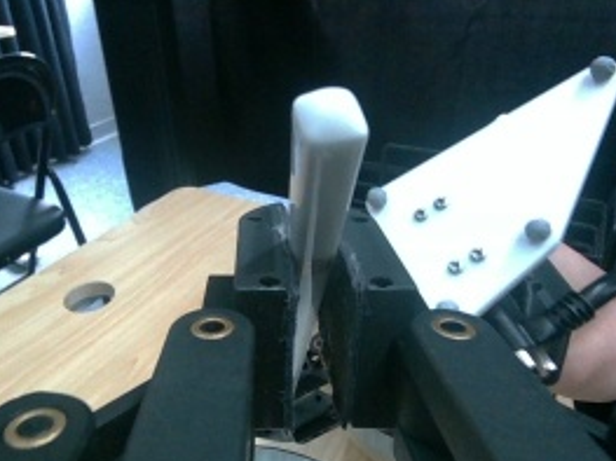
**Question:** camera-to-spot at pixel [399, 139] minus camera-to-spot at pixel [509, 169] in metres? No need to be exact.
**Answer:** 1.2 m

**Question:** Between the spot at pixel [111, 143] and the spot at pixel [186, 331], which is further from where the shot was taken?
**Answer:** the spot at pixel [111, 143]

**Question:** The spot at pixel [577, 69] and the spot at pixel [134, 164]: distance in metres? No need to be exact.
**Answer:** 1.2 m

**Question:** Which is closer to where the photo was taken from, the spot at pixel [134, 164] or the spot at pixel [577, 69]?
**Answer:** the spot at pixel [577, 69]

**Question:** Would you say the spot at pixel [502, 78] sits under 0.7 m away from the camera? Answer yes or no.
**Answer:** no

